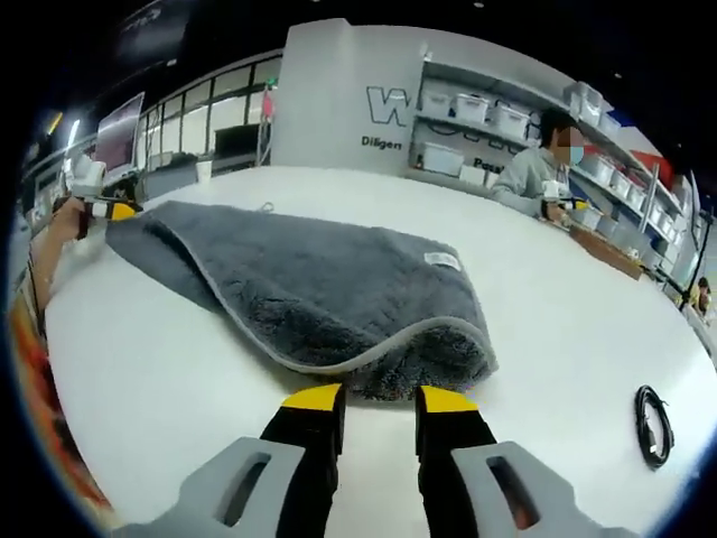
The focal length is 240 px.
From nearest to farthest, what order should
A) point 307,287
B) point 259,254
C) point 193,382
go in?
point 193,382 → point 307,287 → point 259,254

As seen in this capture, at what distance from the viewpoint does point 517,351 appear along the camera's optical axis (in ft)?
0.605

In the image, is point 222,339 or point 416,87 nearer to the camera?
point 222,339

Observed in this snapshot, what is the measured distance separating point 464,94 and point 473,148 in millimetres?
801

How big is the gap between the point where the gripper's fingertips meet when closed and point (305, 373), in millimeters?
57

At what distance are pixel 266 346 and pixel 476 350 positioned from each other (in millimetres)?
139

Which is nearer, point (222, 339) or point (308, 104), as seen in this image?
point (222, 339)

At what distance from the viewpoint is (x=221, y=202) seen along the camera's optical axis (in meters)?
0.472

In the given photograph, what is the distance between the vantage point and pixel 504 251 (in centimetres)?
39.8

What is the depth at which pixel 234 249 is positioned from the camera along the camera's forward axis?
0.269 meters

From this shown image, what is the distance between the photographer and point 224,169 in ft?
6.785

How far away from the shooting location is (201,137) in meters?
3.005

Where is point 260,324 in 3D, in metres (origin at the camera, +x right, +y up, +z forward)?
(-0.083, -0.034, 0.164)

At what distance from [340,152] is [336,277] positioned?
2.710 metres

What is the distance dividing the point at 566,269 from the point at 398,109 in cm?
255.3

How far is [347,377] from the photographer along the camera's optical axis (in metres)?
0.137

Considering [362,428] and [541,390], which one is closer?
[362,428]

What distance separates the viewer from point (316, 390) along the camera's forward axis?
9.7cm

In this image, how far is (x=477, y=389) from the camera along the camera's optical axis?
5.88 inches

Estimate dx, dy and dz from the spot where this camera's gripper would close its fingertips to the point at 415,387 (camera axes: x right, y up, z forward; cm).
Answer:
(1.7, -1.2, 0.9)

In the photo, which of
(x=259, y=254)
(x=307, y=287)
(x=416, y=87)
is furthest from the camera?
(x=416, y=87)

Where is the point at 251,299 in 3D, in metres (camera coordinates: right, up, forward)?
(-0.095, -0.016, 0.174)

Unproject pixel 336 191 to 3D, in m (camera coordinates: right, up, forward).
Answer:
(-0.091, 0.242, 0.615)

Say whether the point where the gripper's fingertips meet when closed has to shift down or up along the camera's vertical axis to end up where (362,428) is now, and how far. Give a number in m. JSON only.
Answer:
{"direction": "down", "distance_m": 0.034}

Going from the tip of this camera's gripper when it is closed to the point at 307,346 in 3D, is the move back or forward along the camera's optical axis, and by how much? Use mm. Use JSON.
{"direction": "forward", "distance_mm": 27}

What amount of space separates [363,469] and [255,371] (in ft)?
0.316

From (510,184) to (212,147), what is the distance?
4575 mm
